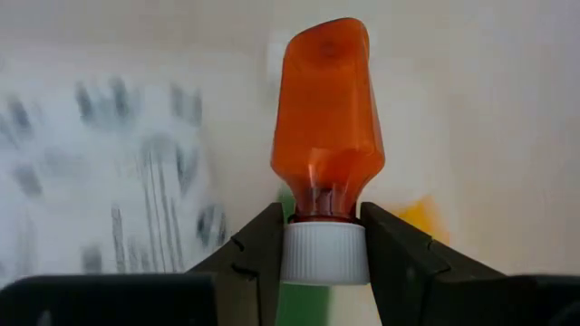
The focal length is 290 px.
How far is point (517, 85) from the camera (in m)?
0.252
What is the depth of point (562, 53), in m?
0.265
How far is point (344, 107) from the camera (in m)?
0.097
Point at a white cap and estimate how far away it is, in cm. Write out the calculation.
Location: (324, 244)
Edges: (325, 222), (325, 284)
Size in pixels = 284 − 222 = 62 px
Real size ≈ 1.7 cm
Distance from the camera = focal length × real size ÷ size in pixels = 290 × 1.7 ÷ 62 = 8.0 cm
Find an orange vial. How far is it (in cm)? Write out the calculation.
Location: (327, 150)
Edges: (273, 151), (382, 151)
Size in pixels = 382 − 273 = 109 px
Real size ≈ 3.7 cm
Distance from the camera = focal length × real size ÷ size in pixels = 290 × 3.7 ÷ 109 = 9.8 cm
